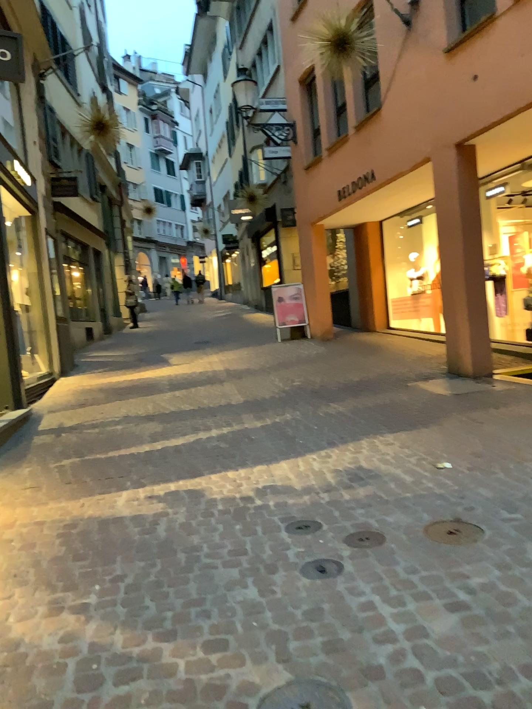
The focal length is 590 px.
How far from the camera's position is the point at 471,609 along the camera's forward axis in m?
2.17

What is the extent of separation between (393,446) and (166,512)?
178 cm

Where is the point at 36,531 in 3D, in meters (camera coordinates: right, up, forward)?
(-1.25, -1.01, 3.21)

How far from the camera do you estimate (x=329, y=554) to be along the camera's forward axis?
8.89ft

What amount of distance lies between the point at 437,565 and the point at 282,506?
104 cm

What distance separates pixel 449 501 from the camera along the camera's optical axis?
3.20 meters

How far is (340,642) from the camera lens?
2.06m

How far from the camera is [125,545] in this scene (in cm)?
294

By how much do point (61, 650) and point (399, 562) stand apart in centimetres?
141

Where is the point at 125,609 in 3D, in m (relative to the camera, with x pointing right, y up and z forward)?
(-0.56, -1.05, 2.35)

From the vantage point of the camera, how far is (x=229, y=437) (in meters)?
4.84

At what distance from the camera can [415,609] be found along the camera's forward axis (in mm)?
2211

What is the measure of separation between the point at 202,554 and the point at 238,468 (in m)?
1.30

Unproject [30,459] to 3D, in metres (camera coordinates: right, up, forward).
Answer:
(-1.87, -0.90, 4.68)

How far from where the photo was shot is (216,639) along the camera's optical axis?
2.10 metres

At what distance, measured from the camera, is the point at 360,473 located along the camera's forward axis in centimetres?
377
